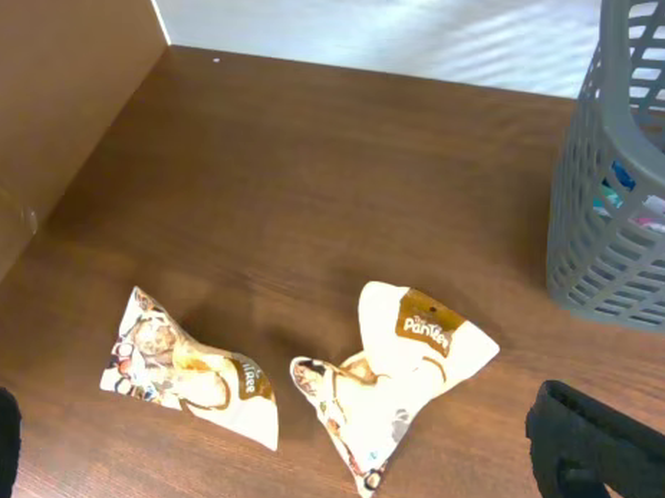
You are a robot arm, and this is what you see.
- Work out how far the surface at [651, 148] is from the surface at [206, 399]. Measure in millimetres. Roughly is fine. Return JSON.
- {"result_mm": 433}
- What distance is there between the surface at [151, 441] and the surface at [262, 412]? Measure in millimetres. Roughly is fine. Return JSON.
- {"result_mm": 133}
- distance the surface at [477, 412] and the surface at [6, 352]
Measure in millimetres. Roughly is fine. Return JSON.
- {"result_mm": 557}
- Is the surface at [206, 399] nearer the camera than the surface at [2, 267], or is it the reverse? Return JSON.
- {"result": "surface at [206, 399]"}
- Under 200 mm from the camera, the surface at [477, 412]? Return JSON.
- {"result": false}
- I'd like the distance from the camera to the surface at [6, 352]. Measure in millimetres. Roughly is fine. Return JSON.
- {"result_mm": 546}
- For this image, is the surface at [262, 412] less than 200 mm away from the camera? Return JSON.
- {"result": false}
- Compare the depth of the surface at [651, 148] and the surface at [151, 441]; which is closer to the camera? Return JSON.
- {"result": "surface at [651, 148]"}
